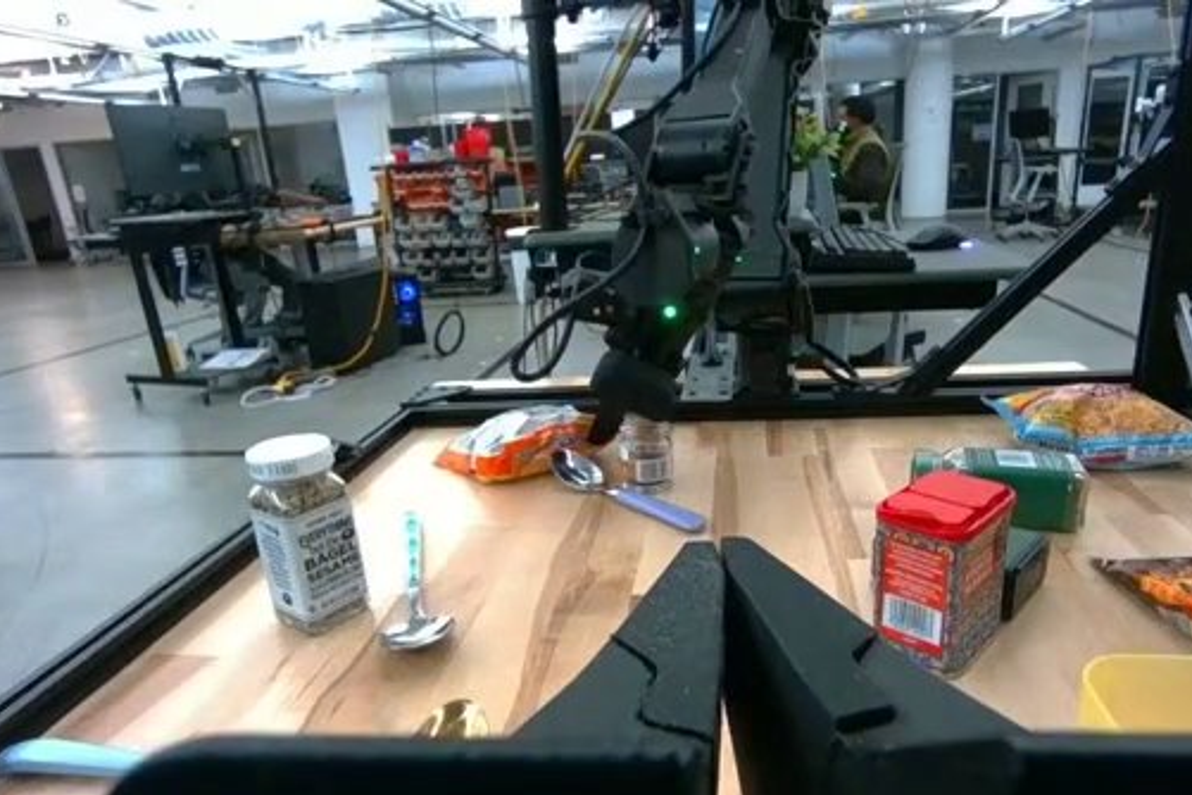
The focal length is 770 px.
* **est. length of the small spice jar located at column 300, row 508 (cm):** 11.5
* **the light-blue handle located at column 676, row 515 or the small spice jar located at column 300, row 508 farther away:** light-blue handle
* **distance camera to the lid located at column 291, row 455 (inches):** 16.6
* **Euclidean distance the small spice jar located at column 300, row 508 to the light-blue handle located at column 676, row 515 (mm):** 251
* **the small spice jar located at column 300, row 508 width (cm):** 5.4
